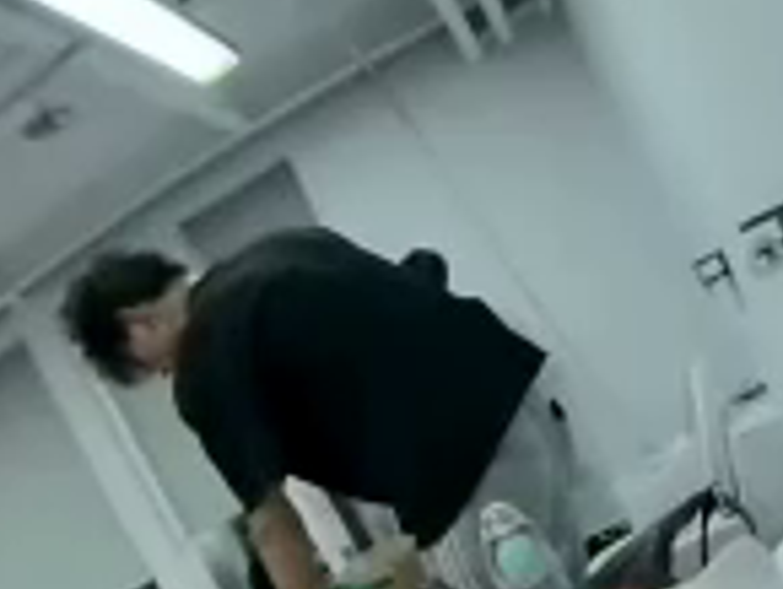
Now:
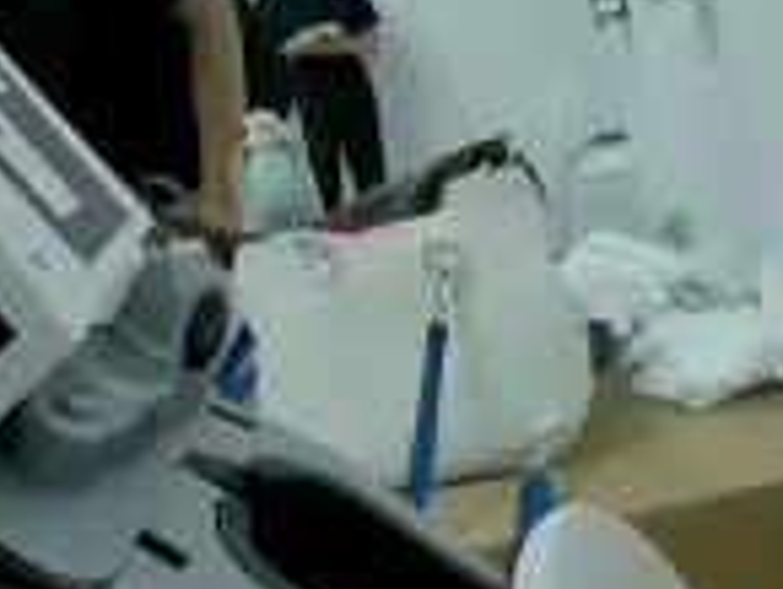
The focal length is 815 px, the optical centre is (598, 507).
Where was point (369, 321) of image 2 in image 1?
out of view
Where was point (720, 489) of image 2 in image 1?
out of view
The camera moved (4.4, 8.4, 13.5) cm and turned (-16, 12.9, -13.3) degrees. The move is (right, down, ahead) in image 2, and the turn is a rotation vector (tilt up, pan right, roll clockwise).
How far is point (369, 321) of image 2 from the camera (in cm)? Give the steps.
Same point in image 1: out of view, so can't triangulate
Depth ≈ 54.7 cm
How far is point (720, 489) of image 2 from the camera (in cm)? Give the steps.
Same point in image 1: out of view, so can't triangulate
Depth ≈ 51.0 cm
